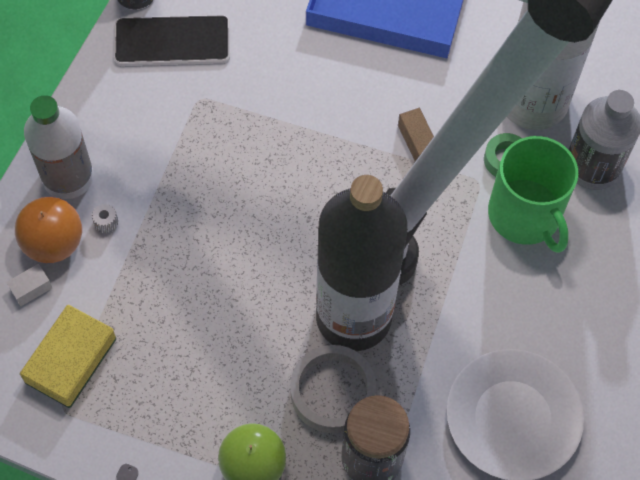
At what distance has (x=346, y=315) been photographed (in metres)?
1.341

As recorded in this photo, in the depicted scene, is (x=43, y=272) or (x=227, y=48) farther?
(x=227, y=48)

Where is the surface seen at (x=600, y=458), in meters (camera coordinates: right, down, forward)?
(0.307, 0.239, 1.384)

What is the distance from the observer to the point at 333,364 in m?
1.427

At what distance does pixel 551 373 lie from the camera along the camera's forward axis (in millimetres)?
1410

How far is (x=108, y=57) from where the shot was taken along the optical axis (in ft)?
5.248

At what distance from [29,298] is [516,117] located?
62.2cm

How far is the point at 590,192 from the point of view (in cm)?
152.6

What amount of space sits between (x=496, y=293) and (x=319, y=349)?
0.727 ft

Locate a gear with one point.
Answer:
[107, 214]

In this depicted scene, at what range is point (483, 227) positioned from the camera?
1504 millimetres

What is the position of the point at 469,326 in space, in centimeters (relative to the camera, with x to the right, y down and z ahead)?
(17.1, 9.9, 144.9)

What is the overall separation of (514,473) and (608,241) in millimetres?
314

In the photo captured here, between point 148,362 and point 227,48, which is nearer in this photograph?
point 148,362

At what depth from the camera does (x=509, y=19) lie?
1.633 m

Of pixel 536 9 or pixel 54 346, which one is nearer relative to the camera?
pixel 536 9

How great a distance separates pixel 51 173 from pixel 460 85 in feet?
1.696

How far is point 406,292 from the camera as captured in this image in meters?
1.466

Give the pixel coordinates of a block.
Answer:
(29, 285)
